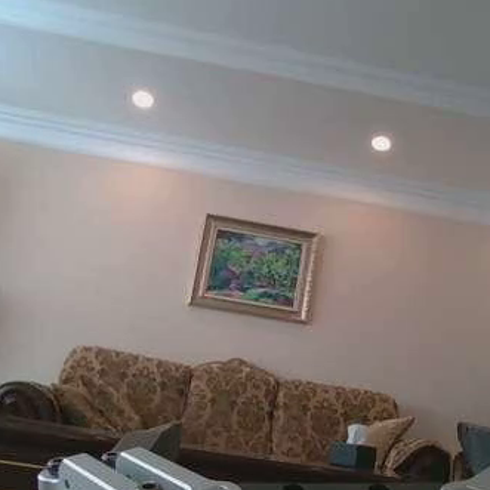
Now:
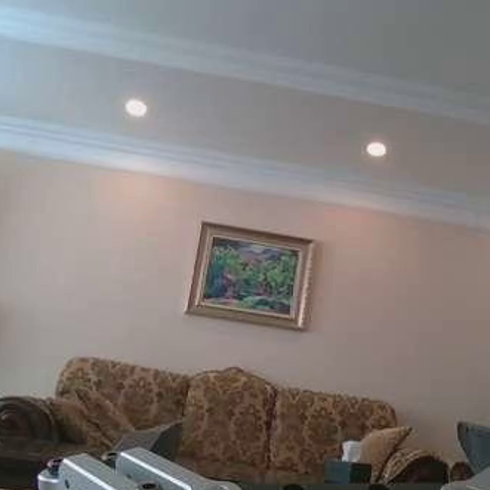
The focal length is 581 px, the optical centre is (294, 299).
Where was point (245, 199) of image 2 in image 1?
[249, 192]
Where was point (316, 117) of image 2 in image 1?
[321, 110]
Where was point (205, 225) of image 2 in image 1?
[209, 218]
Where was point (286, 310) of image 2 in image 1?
[289, 302]
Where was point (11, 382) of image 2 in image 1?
[15, 369]
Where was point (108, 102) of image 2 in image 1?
[114, 93]
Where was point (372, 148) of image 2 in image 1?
[376, 142]
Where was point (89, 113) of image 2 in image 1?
[95, 104]
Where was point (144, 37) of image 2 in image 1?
[152, 28]
